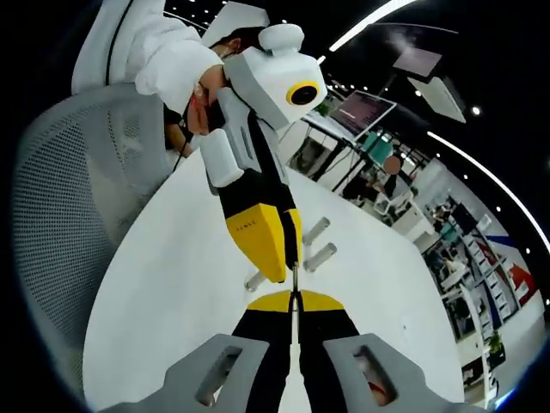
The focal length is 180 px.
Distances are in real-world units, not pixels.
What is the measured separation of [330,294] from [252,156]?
276mm

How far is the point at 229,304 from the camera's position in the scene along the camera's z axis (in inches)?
7.58

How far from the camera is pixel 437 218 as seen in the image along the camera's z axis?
124.68 inches

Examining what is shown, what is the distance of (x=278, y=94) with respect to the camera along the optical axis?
4.55 inches

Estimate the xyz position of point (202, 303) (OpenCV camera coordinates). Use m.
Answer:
(-0.096, 0.106, 0.174)

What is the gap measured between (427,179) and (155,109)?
601.3cm

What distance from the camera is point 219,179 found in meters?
0.097

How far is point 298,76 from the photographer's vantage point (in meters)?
0.106

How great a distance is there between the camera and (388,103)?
53.7 cm

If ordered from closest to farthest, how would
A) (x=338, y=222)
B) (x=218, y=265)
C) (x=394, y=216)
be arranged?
(x=218, y=265) → (x=338, y=222) → (x=394, y=216)

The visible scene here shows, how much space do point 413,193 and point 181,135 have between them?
4.340 metres

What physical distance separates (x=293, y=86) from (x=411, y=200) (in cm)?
368.1

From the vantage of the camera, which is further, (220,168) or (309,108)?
(309,108)

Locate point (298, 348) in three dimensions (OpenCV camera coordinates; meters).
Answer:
(0.016, 0.180, 0.190)

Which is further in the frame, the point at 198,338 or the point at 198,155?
the point at 198,155

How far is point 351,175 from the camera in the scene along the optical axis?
2150mm

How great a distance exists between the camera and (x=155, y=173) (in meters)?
0.243

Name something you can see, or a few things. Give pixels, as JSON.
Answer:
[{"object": "thin cotter pin", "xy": [295, 276]}]
